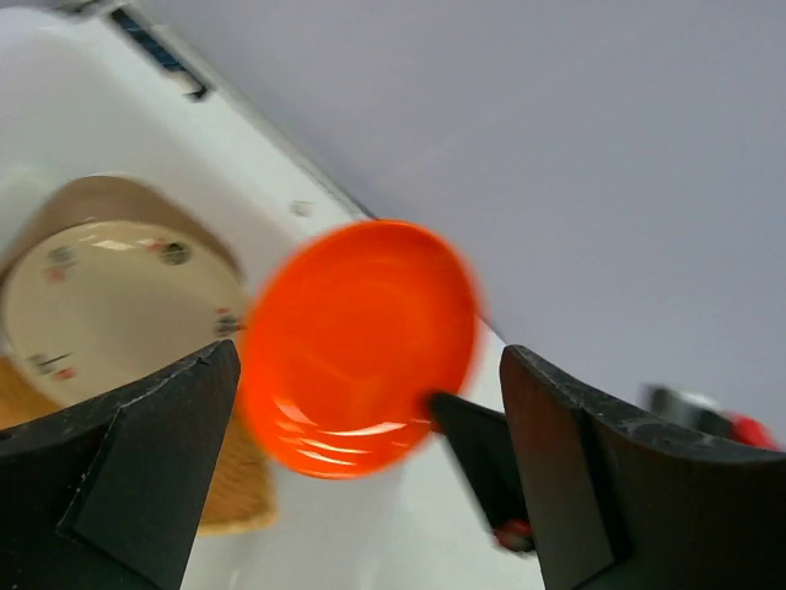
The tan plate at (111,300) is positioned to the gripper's left.
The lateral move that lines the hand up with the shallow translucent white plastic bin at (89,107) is 255 mm to the left.
